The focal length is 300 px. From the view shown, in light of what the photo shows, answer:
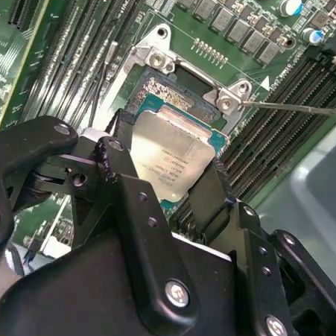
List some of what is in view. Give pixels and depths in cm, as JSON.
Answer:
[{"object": "cpu", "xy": [177, 155], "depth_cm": 14.9}, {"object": "open socket", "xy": [167, 89], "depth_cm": 17.0}, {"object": "thin retention lever", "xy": [297, 107], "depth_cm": 13.3}]

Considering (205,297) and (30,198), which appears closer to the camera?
(205,297)

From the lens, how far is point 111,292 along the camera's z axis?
0.06 meters

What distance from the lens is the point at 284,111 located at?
0.594ft

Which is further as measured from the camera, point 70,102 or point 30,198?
point 70,102

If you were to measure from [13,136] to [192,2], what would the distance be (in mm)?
112

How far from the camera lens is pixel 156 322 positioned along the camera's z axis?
59 millimetres

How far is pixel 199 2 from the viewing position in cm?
15.4

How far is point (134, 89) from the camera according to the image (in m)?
0.17

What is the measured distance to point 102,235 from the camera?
0.258 ft

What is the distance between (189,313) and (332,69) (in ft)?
0.50

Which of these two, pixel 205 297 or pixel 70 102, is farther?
pixel 70 102

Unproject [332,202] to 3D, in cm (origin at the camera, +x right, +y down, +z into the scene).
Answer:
(9.3, 1.9, 17.2)

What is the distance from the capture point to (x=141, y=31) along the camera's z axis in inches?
6.27

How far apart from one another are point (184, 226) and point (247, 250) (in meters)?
0.12

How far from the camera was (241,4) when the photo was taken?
0.15 meters

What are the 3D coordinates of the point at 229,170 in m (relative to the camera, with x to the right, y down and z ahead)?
(0.041, 0.002, 0.201)

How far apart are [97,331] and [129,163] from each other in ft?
0.20
